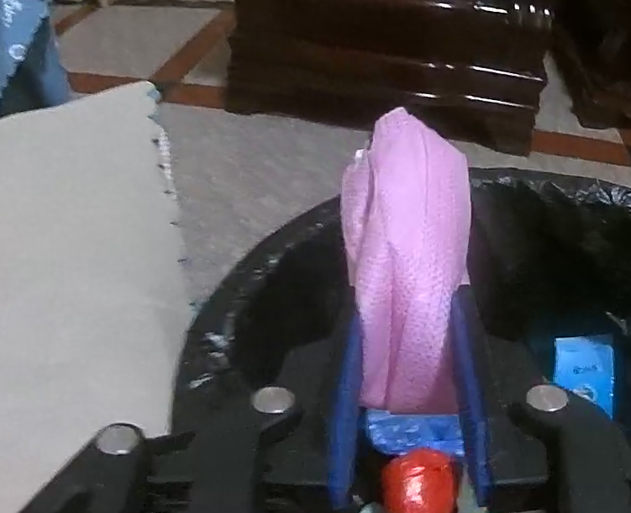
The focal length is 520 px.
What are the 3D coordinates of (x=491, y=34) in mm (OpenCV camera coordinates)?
(383, -488, 1019)

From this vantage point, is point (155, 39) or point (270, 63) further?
point (155, 39)

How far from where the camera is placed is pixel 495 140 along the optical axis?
1186mm

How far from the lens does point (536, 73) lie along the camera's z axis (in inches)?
41.38

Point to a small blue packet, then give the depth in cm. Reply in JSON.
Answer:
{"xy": [586, 370], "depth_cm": 33.7}

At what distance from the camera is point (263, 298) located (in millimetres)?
261

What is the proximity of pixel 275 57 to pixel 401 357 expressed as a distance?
1183mm

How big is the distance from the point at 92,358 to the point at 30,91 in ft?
2.77

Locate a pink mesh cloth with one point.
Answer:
(407, 261)

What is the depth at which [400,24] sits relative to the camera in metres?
1.05

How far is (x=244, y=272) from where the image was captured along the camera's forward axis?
0.27m

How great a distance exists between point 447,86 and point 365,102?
0.23 m

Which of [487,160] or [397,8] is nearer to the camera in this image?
[397,8]

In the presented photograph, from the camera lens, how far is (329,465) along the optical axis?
0.239 feet

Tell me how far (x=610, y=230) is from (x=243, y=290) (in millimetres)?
235

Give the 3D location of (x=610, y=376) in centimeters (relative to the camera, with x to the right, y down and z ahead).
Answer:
(20.7, 9.5, 32.3)

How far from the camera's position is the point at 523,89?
3.513ft

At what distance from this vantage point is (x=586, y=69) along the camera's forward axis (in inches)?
49.41
